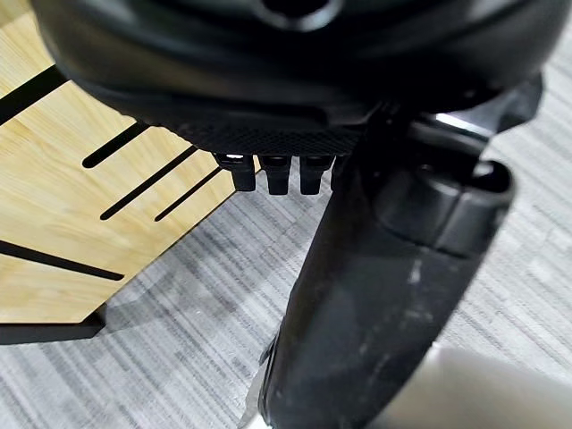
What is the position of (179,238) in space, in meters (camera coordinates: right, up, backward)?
(-0.283, -0.027, -0.633)

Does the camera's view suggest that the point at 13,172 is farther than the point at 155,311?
No

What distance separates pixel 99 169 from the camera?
326 mm

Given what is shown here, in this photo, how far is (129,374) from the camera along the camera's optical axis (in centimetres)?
59.8

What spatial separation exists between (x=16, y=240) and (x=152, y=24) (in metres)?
0.411

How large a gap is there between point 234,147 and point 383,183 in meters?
0.052

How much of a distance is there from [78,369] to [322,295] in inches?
31.09

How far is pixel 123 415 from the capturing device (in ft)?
1.887

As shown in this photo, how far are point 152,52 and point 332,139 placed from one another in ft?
0.154

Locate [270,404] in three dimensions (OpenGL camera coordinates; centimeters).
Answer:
(-1.0, -5.7, -8.8)

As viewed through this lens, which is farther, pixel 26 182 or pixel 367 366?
pixel 26 182

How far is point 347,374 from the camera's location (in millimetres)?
68

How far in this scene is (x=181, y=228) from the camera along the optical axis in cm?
61.2

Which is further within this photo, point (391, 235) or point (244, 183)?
point (244, 183)

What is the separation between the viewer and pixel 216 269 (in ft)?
2.186

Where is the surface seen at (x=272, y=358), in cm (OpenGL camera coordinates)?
(-0.9, -4.3, -8.8)

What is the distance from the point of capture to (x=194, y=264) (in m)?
0.668

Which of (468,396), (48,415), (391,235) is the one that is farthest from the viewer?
(48,415)

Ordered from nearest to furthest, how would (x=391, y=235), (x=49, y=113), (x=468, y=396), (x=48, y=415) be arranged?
(x=391, y=235) < (x=468, y=396) < (x=49, y=113) < (x=48, y=415)

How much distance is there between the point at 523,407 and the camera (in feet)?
0.489

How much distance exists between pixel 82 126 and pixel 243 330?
500 millimetres

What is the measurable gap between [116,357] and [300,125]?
2.466 feet

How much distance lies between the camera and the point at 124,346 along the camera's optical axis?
2.014ft
